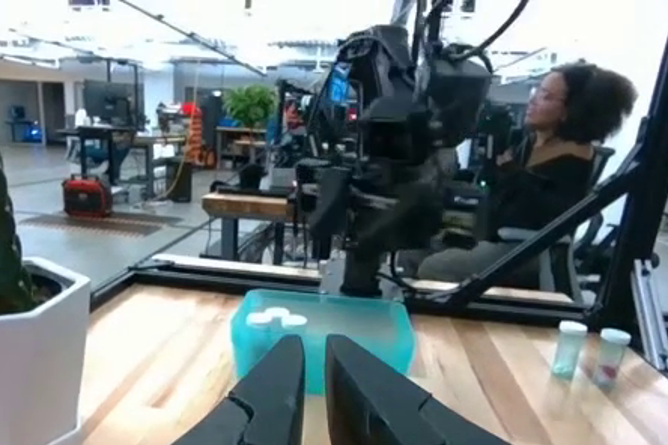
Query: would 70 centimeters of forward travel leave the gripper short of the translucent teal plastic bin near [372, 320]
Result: no
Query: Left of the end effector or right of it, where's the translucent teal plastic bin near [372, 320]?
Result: right
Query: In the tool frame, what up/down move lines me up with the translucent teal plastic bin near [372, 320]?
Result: 17.4 centimeters down
